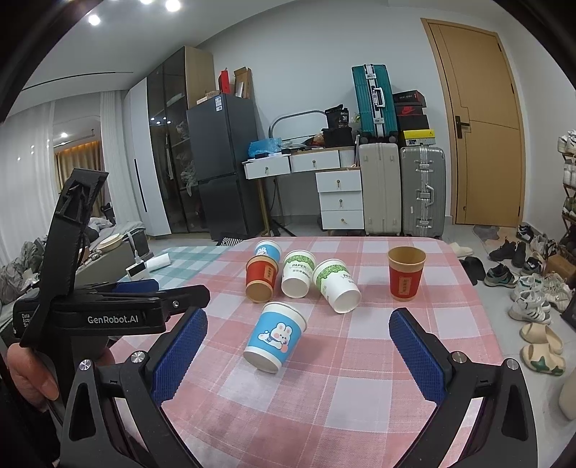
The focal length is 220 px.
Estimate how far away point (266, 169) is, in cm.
180.2
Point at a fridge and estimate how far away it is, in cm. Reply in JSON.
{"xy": [220, 124], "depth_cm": 175.0}
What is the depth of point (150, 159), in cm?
230.7
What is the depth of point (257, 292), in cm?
43.9
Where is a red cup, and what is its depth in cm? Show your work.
Position in the image: (261, 267)
Opposite edges: (261, 302), (262, 255)
Apparent span = sqrt((262 - 261)^2 + (302 - 255)^2) = 47 px
True span ≈ 10.4 cm
Depth = focal length * true span / apparent span = 220 * 10.4 / 47 = 48.7 cm
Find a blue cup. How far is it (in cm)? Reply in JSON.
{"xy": [280, 325], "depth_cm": 29.4}
